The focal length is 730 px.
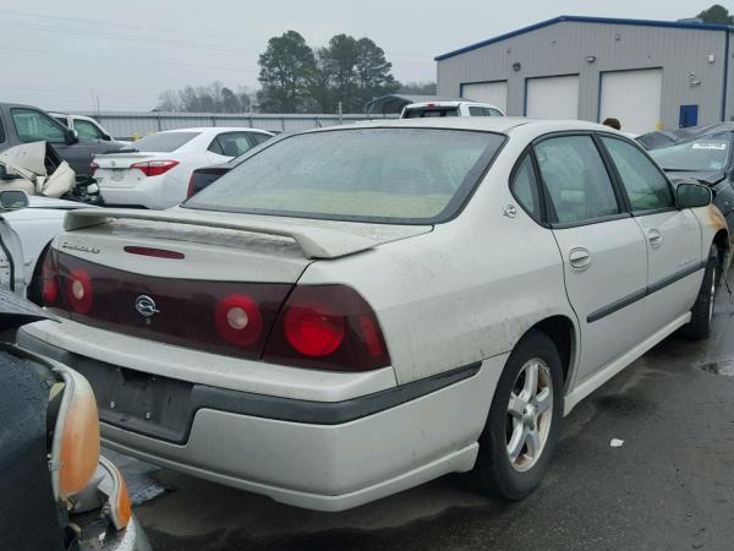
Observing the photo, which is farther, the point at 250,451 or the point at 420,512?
the point at 420,512

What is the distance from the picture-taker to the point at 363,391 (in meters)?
2.21

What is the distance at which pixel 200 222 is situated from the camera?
98.3 inches

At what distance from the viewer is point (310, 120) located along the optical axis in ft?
97.7

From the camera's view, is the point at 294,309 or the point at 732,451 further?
the point at 732,451

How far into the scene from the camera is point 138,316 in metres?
2.58

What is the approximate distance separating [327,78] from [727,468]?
57501 mm

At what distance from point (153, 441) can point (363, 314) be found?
850 millimetres

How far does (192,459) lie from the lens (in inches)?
93.4

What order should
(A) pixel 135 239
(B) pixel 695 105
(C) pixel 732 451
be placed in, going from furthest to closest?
(B) pixel 695 105, (C) pixel 732 451, (A) pixel 135 239

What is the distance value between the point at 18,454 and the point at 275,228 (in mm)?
1201

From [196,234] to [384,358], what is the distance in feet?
2.83

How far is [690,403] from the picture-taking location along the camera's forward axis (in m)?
4.16

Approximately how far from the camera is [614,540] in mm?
2787

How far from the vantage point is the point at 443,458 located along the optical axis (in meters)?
2.52

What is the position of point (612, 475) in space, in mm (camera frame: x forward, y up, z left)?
(3300, -904, -1108)

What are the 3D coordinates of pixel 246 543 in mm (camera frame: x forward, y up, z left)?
(2813, -1033, 466)

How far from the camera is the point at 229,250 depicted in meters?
2.42

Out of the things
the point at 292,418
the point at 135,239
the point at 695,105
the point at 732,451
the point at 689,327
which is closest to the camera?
the point at 292,418

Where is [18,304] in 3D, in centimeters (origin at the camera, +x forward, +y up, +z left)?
(169, -7, 81)

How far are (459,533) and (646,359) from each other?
8.69 ft

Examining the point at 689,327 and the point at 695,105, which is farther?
the point at 695,105

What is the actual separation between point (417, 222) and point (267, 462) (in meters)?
1.04
